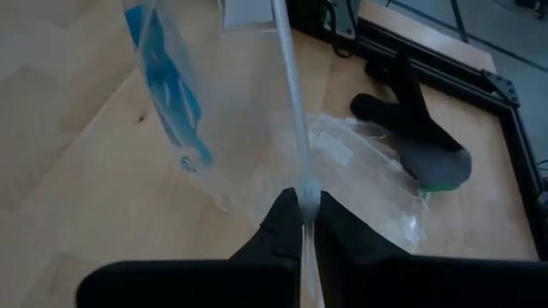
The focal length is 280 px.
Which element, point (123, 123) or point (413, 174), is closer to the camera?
point (123, 123)

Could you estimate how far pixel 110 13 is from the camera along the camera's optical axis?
331 mm

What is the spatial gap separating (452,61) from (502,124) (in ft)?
0.423

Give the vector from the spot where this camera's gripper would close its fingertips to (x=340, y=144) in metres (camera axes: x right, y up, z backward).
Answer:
(0.064, 0.030, -0.217)

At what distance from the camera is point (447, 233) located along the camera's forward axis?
310mm

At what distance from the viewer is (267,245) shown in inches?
2.52

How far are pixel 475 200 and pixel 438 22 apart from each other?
97.02 inches

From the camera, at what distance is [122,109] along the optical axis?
0.273 m

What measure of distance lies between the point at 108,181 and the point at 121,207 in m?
0.026

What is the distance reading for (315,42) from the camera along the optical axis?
0.415m

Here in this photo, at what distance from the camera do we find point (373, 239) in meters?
0.066

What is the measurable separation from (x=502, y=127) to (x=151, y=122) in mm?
511

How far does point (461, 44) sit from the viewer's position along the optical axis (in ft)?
1.788

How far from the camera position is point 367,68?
1.345 ft

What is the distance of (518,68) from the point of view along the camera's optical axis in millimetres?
2227

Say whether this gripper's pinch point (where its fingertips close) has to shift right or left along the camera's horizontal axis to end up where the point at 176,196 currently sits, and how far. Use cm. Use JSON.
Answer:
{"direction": "left", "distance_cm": 9.9}

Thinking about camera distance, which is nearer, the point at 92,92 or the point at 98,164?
the point at 98,164

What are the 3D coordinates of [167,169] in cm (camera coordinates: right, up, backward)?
(-10.1, -1.4, -25.7)

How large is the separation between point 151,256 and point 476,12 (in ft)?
11.008

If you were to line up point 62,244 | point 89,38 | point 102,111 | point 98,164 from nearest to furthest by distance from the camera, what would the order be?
point 62,244 → point 98,164 → point 102,111 → point 89,38

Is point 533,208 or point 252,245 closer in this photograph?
point 252,245

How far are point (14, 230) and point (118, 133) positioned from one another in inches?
4.15

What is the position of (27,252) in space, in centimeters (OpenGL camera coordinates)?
(-17.9, -7.1, -19.8)

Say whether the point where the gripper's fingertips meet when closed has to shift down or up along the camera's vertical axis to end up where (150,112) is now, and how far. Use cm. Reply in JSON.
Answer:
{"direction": "up", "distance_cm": 6.1}

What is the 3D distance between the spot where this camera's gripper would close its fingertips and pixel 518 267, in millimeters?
77

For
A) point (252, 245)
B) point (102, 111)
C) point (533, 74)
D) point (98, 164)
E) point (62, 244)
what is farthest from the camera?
point (533, 74)

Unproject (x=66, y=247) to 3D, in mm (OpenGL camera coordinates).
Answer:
(-157, -70, -206)
